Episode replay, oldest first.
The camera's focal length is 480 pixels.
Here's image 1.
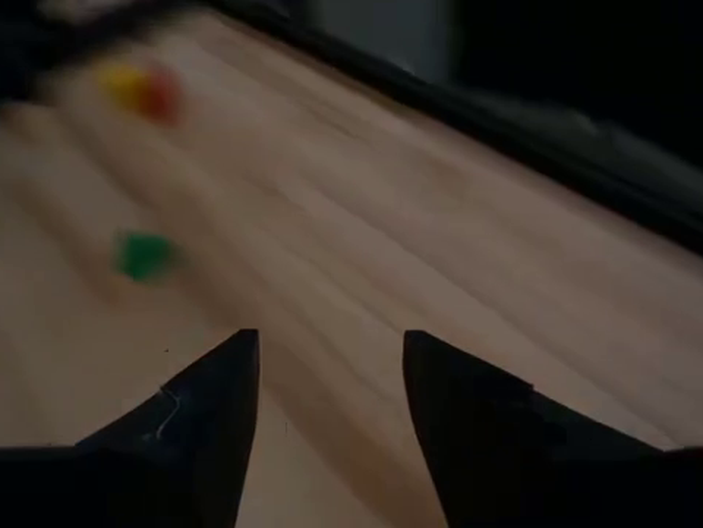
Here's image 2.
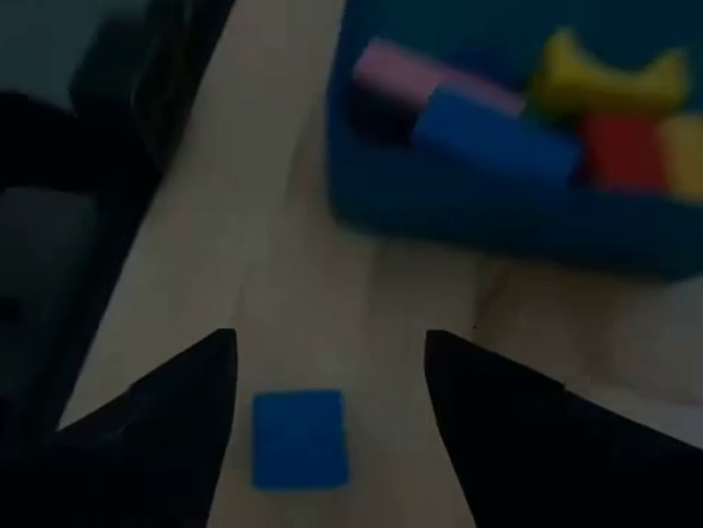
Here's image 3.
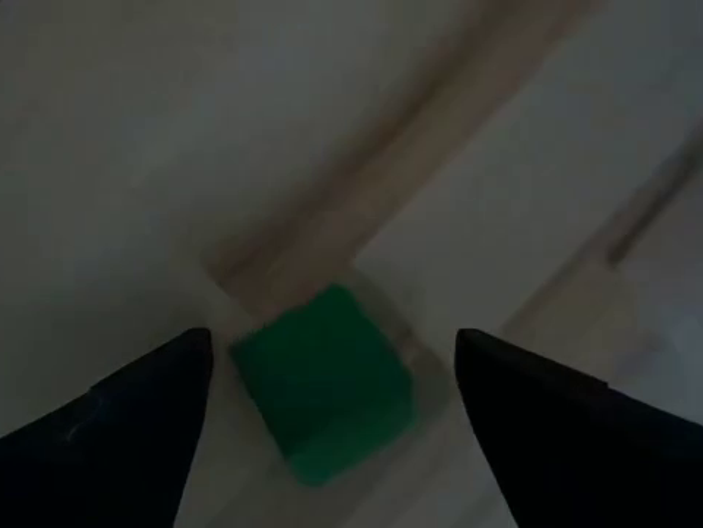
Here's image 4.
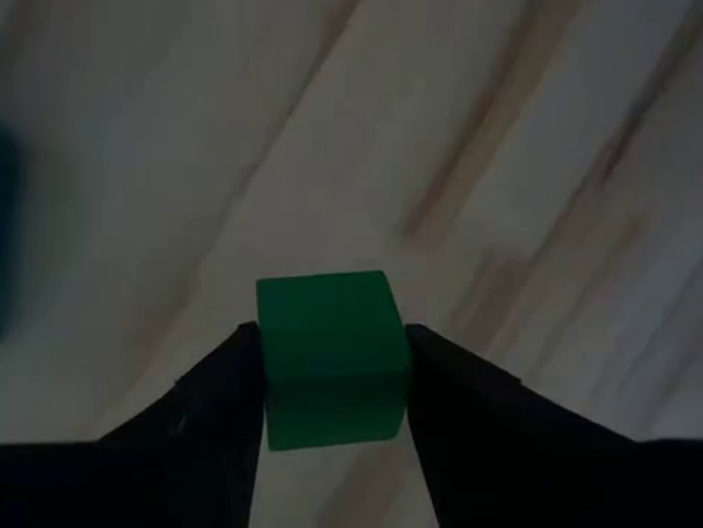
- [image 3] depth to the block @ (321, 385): 10.5 cm.
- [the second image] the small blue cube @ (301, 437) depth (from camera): 15.0 cm.
